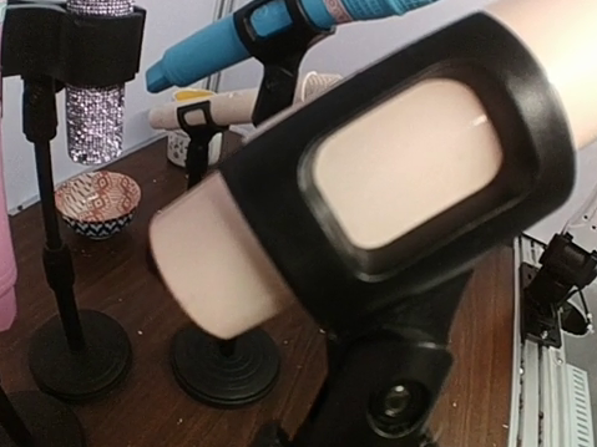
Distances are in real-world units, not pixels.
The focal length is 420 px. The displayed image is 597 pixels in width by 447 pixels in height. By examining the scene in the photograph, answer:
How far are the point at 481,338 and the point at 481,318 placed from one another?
4.1 cm

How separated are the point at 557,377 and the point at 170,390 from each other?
48.5 cm

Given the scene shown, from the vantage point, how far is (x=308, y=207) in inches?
2.20

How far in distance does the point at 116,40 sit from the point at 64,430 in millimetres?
309

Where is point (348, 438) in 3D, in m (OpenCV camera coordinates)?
(0.008, 0.036, 0.064)

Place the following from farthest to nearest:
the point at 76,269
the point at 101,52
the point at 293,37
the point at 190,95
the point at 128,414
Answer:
the point at 190,95 > the point at 76,269 > the point at 128,414 > the point at 293,37 > the point at 101,52

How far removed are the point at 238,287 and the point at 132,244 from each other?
0.515m

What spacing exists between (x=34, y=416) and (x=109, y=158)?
0.244m

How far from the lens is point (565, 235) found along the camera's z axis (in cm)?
50.3

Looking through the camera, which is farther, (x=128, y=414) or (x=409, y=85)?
(x=128, y=414)

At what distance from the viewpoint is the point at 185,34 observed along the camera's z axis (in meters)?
0.764

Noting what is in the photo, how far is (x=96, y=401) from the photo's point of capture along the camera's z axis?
34.2 centimetres

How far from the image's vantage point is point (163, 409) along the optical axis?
35.6cm

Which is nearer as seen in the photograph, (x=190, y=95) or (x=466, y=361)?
(x=466, y=361)

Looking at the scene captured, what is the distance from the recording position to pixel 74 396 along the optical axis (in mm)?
327

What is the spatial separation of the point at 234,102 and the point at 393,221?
348 mm

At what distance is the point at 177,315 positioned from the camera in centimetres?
45.4

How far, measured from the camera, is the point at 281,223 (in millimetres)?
57

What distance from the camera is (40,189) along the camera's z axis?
0.830ft

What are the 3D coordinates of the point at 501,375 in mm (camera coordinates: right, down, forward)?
(253, 193, 462)

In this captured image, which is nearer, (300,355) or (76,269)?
(300,355)

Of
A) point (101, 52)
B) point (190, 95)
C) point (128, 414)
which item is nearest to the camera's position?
point (101, 52)

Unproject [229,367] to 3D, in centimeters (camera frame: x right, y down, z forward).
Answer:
(-6.9, 14.1, 39.2)
